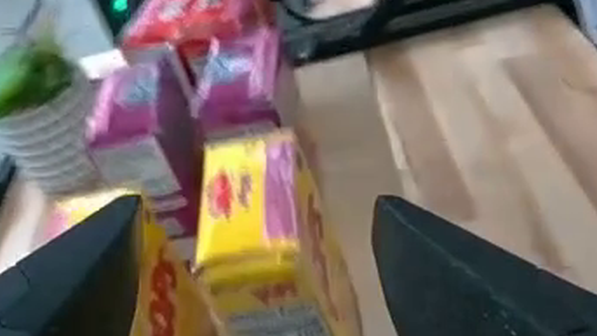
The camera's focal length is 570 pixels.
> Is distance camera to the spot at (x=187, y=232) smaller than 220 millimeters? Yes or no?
No
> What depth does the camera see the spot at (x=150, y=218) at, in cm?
25.6 centimeters
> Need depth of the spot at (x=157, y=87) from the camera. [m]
0.304 meters
